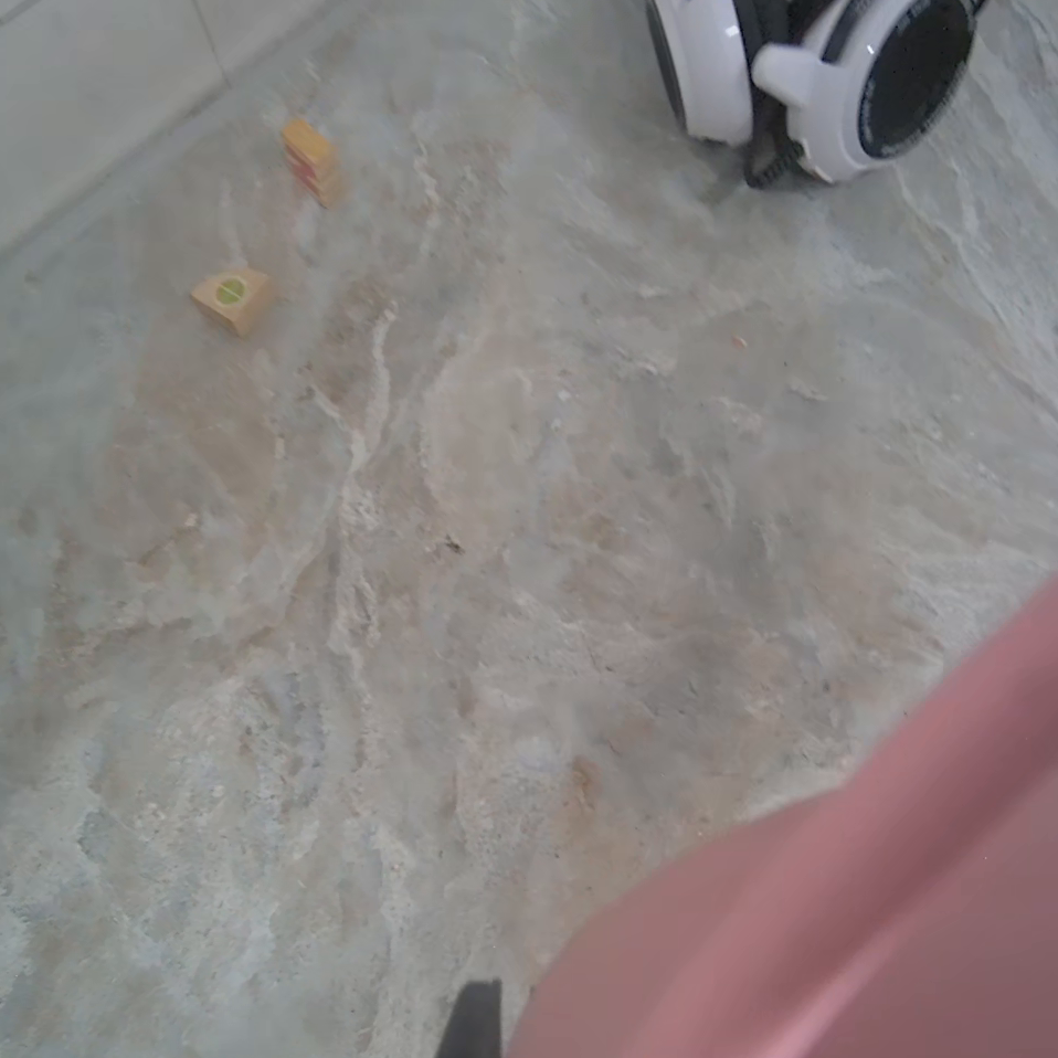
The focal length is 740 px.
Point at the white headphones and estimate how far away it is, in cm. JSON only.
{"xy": [827, 102], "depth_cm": 34.5}
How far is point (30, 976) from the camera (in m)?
0.31
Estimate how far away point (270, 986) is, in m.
0.30
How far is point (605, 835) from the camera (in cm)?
31.8
